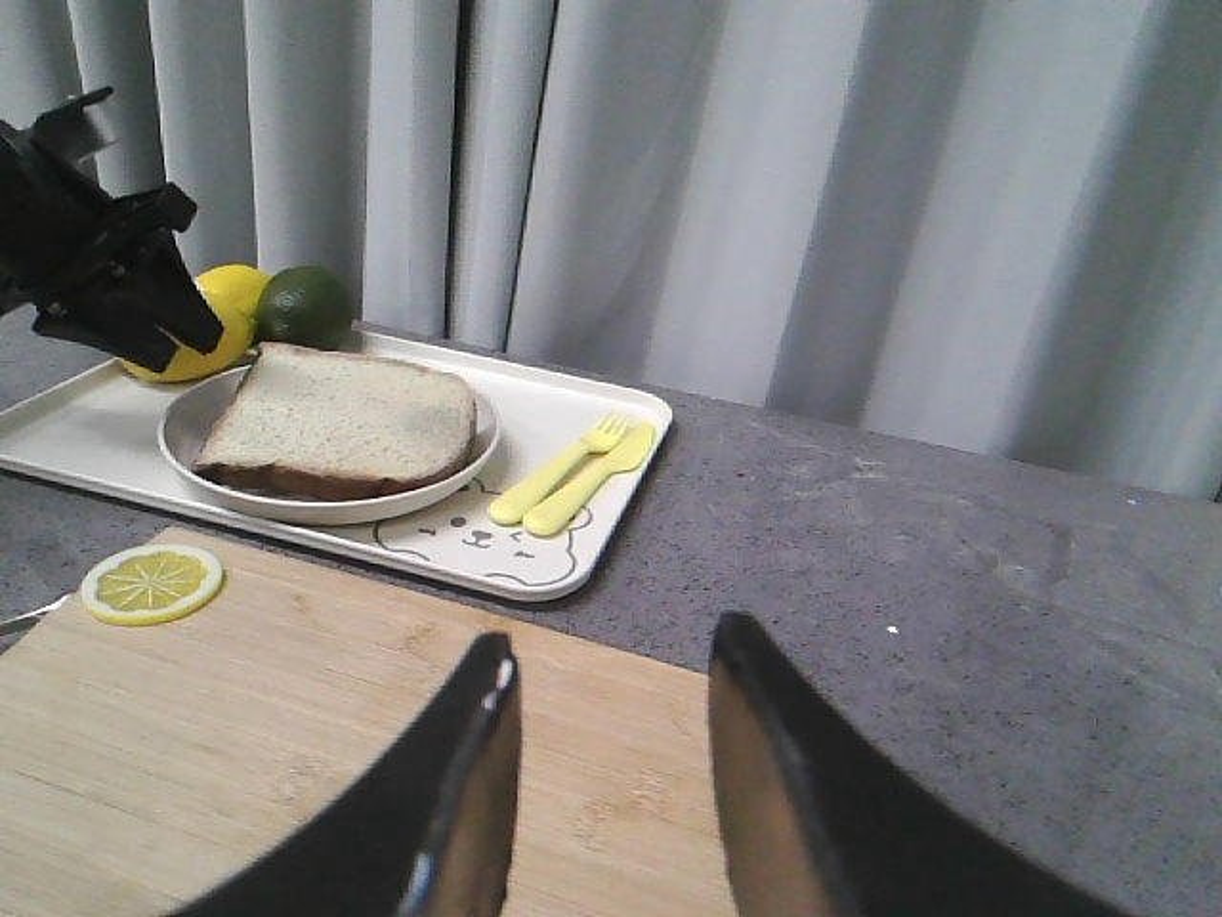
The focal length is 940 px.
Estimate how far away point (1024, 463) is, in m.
0.687
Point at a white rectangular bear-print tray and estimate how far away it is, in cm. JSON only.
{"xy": [83, 434], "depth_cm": 58.1}
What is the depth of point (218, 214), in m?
0.834
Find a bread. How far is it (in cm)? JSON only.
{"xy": [319, 425], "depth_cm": 53.1}
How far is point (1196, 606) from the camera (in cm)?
54.4
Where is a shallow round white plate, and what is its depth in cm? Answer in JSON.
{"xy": [188, 419], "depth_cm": 56.7}
